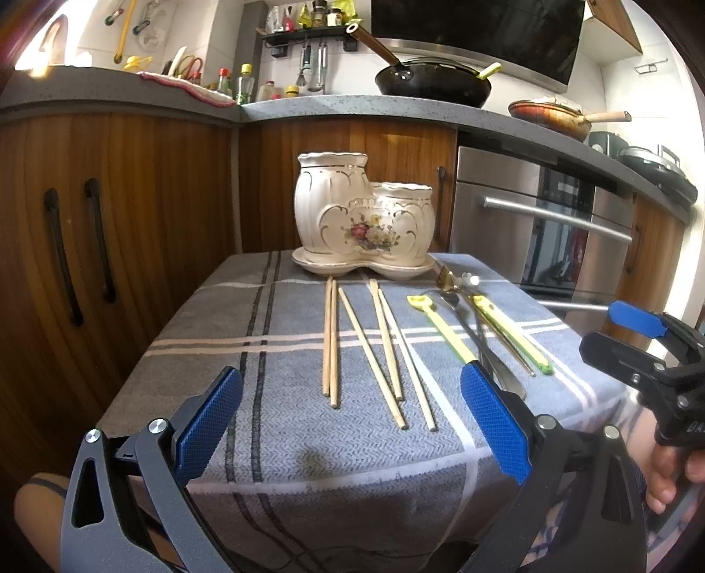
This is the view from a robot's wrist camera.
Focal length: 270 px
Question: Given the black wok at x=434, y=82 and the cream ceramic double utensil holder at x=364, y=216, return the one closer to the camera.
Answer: The cream ceramic double utensil holder, by the look of it.

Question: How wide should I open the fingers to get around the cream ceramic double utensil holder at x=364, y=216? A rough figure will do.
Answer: Around 0.17 metres, I'd say.

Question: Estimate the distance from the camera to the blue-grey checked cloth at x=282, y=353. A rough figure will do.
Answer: Approximately 0.20 metres.

